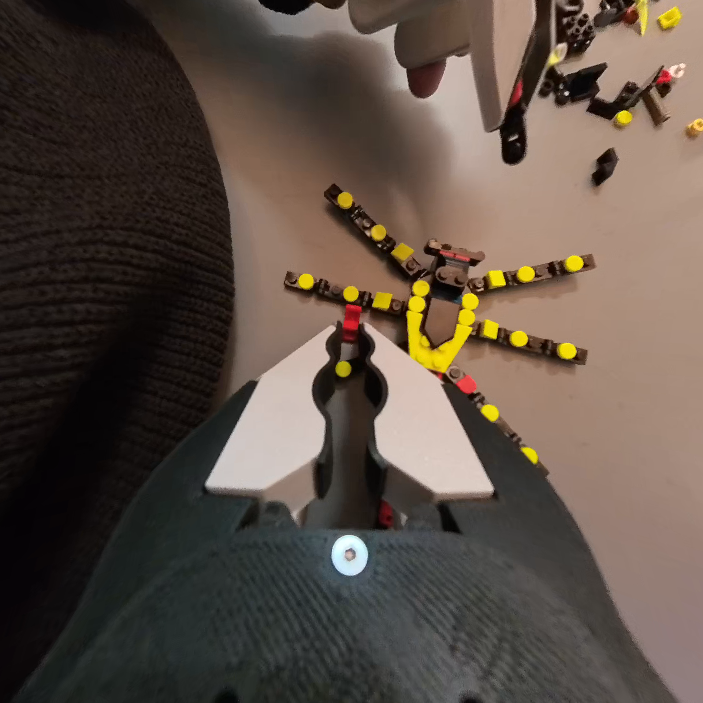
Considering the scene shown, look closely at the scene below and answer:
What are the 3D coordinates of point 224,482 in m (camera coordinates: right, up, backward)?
(-0.028, -0.029, -0.065)

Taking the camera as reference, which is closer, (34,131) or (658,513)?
(34,131)

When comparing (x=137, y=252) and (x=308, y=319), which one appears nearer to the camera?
(x=137, y=252)

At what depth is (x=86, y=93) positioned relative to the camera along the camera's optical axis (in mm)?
119

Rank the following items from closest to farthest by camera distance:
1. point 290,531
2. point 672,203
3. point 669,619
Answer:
1. point 290,531
2. point 669,619
3. point 672,203

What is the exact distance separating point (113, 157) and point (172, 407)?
0.100 m

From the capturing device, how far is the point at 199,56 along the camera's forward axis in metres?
0.176

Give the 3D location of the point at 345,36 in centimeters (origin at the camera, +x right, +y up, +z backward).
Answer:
(-0.3, 19.2, -18.0)

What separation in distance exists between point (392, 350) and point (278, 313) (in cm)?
7.5

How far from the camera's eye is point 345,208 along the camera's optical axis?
154mm

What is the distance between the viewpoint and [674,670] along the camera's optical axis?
13.7 centimetres

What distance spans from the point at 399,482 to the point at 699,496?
0.610 ft

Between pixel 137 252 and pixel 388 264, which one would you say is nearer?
pixel 137 252

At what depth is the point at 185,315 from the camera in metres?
0.126

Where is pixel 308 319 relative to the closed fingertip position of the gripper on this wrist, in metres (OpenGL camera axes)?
(-0.023, 0.003, -0.005)

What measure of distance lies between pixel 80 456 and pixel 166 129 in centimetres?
14.2

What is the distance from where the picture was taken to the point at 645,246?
0.165 metres

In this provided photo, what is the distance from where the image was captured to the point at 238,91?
17.4 cm

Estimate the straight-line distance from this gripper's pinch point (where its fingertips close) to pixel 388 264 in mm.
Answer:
40

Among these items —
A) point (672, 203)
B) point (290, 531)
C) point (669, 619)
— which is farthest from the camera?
point (672, 203)

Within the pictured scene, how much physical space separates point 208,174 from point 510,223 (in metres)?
0.160

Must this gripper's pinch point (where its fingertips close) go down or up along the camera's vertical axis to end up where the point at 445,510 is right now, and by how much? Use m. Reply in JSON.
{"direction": "down", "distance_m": 0.047}

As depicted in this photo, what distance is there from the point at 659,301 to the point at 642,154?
0.089m

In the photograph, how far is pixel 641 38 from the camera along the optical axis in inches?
7.21

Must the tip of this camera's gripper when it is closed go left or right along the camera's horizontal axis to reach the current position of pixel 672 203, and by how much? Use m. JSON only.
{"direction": "right", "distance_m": 0.184}

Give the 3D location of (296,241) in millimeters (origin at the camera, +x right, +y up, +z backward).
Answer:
(-30, 61, -163)

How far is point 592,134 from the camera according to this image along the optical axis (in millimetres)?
174
